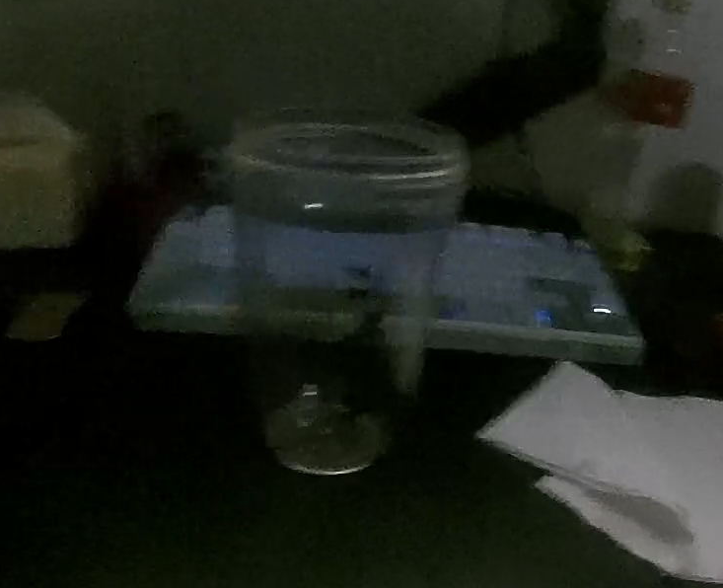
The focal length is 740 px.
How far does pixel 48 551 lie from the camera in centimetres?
26.1

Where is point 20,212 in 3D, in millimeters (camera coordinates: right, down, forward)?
(-249, -68, 503)

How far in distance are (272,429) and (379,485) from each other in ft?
0.18

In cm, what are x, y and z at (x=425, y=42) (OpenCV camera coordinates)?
(5.8, -23.0, 64.2)

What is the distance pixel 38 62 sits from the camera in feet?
2.03

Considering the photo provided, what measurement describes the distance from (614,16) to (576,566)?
21.32 inches

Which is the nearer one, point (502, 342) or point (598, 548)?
point (598, 548)

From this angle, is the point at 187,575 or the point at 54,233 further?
the point at 54,233

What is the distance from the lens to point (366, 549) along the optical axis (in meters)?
0.29

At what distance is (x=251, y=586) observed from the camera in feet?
0.88

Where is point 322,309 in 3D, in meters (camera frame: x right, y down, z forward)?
(-0.016, 0.006, 0.303)

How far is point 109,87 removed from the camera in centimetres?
63.7

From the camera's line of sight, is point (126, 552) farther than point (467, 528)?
No

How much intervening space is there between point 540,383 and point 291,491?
0.18 metres

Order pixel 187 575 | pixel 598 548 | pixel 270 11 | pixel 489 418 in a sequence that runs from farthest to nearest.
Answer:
pixel 270 11, pixel 489 418, pixel 598 548, pixel 187 575

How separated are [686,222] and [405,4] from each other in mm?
370

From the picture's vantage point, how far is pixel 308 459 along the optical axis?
0.33 metres

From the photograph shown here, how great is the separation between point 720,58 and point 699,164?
0.384 ft

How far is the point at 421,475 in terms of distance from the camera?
345 millimetres

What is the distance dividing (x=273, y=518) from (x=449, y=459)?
10.0cm

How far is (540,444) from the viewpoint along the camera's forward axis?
0.38 metres

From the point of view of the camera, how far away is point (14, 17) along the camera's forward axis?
59.7cm

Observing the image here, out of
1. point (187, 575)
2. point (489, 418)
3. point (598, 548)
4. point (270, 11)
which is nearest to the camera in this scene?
point (187, 575)
